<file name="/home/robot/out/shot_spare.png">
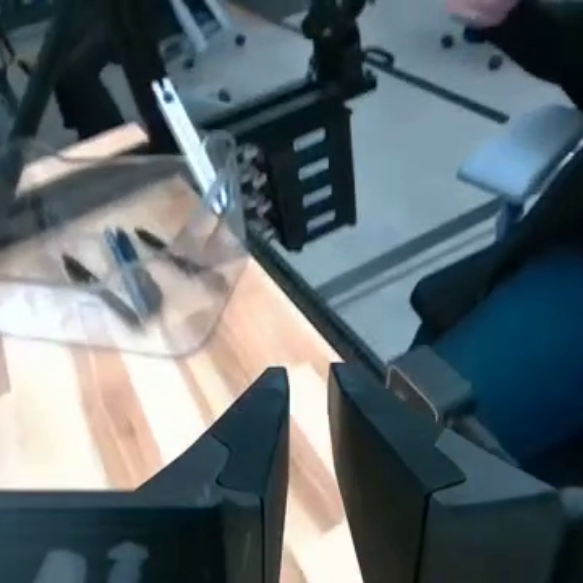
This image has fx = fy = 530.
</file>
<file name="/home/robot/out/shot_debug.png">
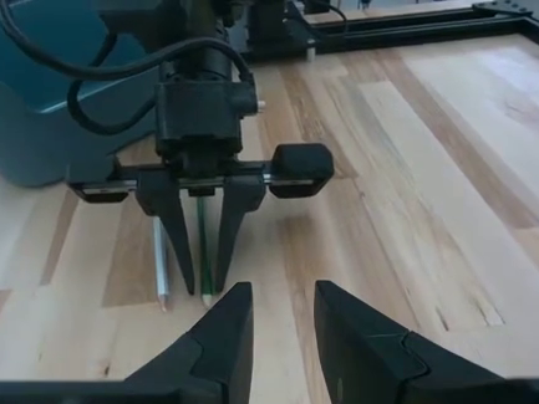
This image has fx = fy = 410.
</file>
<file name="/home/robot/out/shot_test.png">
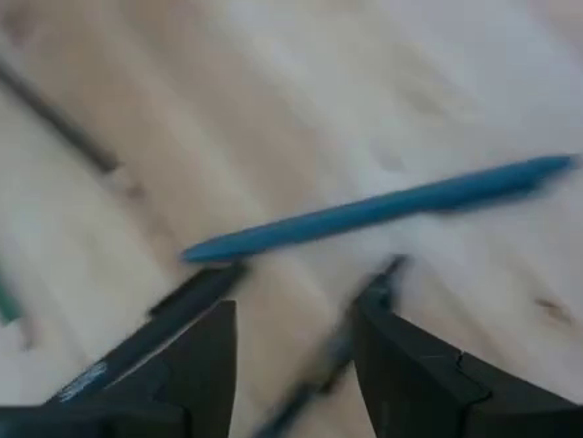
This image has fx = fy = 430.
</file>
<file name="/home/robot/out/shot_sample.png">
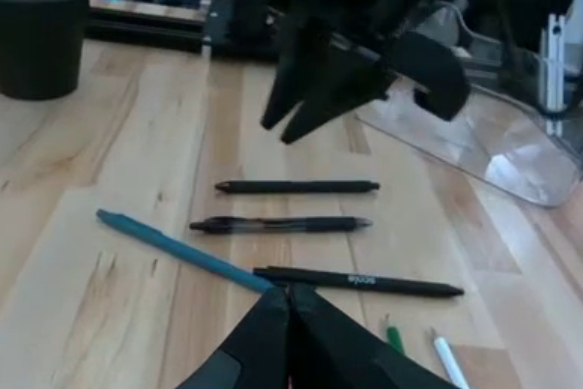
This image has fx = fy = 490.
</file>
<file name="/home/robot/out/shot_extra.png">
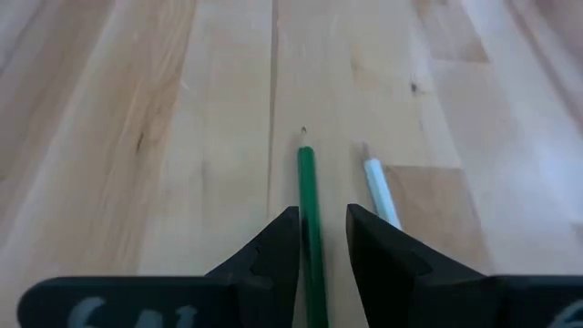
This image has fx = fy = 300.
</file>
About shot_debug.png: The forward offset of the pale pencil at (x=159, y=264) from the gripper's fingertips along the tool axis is 0.181 m.
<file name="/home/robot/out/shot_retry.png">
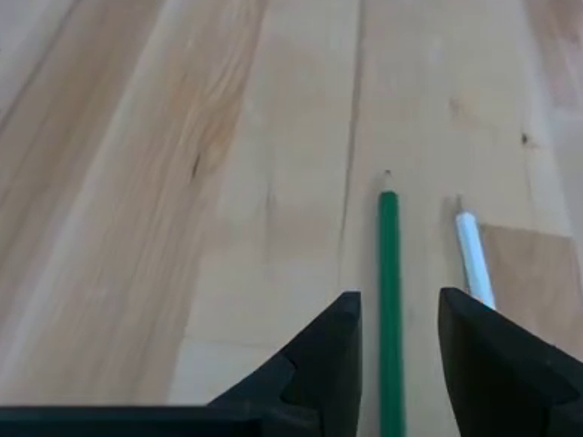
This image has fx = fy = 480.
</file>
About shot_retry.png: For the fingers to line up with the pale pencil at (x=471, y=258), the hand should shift 0.030 m to the right.
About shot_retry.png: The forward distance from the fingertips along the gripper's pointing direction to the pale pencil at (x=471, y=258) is 0.057 m.
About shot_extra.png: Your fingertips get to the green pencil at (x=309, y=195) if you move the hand 0.004 m to the left, 0.004 m up and 0.011 m forward.
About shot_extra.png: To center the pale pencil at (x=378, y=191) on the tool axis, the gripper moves 0.025 m to the right and 0.004 m up.
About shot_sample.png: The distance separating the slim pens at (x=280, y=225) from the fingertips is 0.261 m.
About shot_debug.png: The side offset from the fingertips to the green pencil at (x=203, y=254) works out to 0.043 m to the left.
